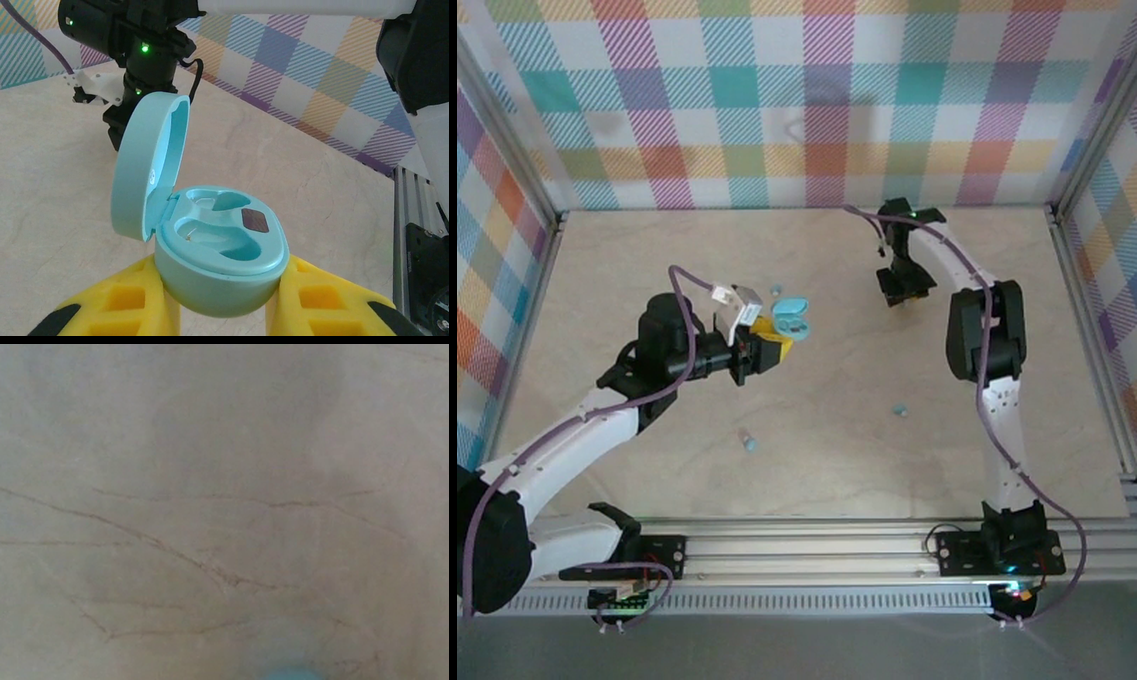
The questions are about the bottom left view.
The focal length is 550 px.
Q1. I'd like the distance from the camera to the spot at (10, 426).
A1. 3.3in.

Q2. How far away does the spot at (157, 439) sit from the point where this was shot?
A2. 3.3in.

Q3. Range to the spot at (353, 351)?
A3. 3.1in.

Q4. From this vantage point, how far off is the spot at (40, 378)?
A4. 3.2in.

Q5. How distant is the spot at (353, 351) from the spot at (302, 597)?
A5. 1.6in.

